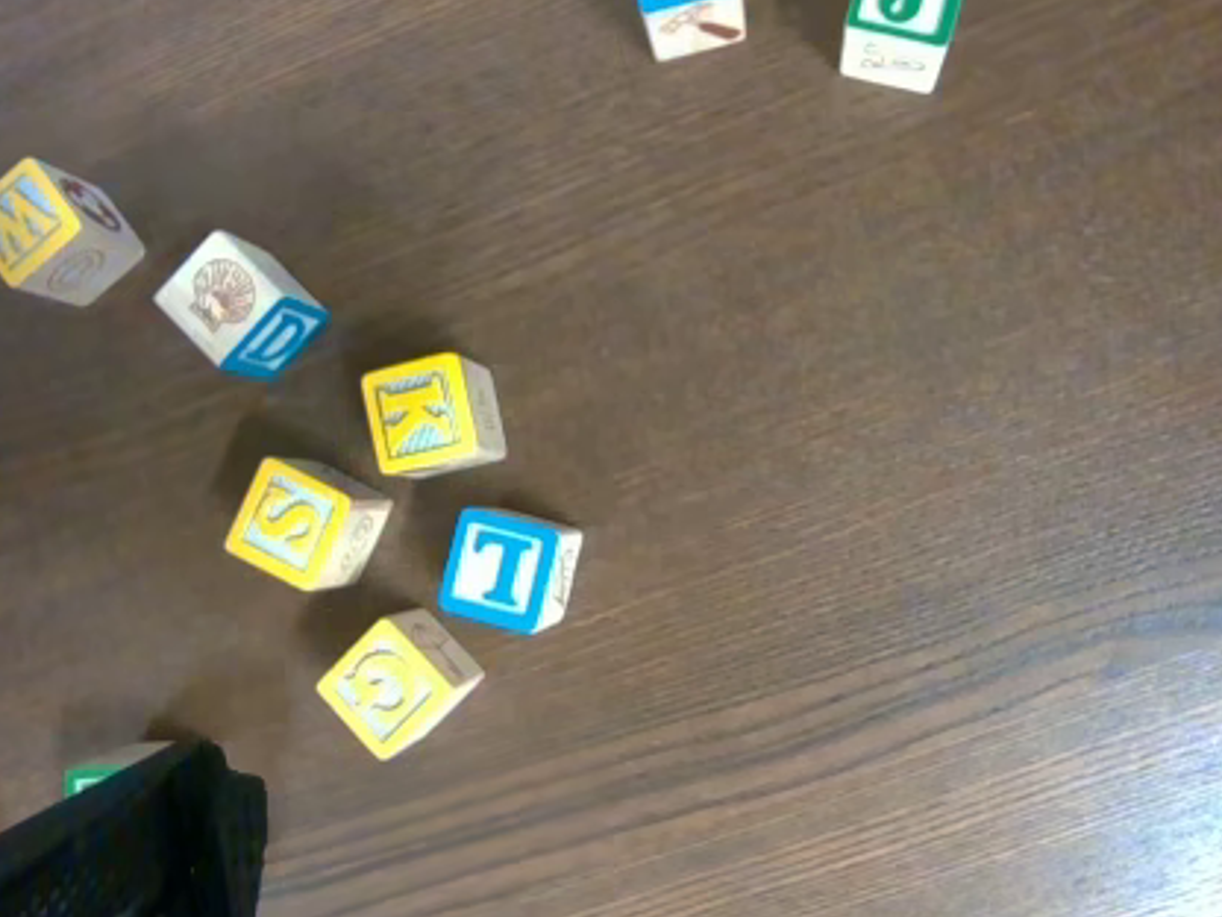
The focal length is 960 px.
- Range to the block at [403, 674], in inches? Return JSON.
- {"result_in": 10.7}
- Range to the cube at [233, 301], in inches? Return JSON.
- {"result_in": 11.2}
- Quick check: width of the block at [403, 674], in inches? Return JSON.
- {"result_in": 1.4}
